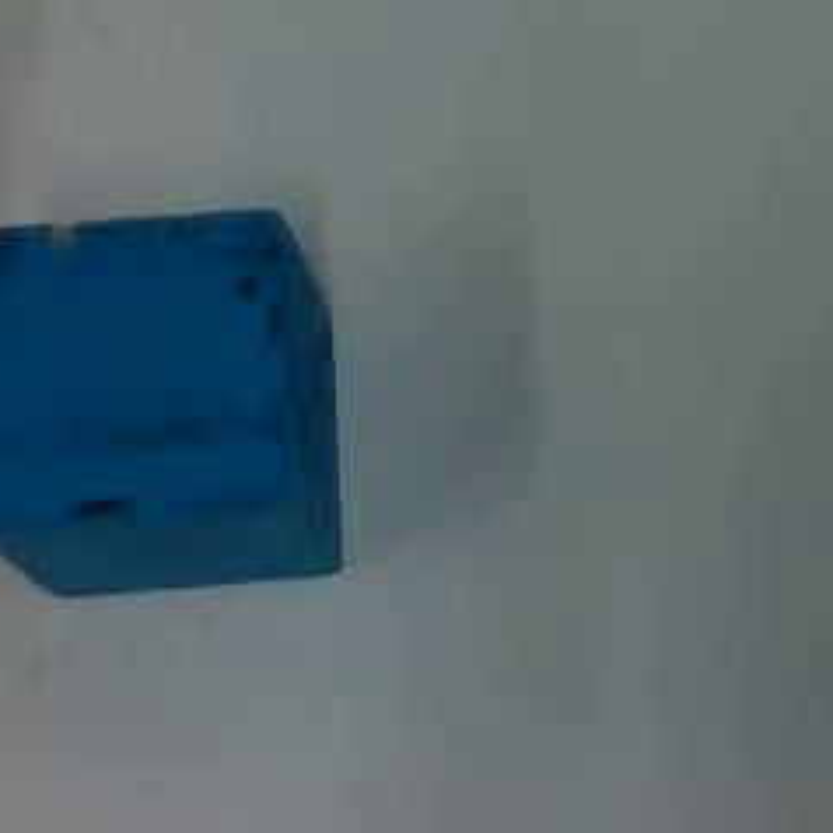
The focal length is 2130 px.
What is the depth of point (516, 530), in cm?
37.5
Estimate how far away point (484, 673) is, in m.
0.367
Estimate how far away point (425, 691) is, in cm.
36.6
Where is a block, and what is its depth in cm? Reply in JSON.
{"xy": [152, 407], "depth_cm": 33.0}
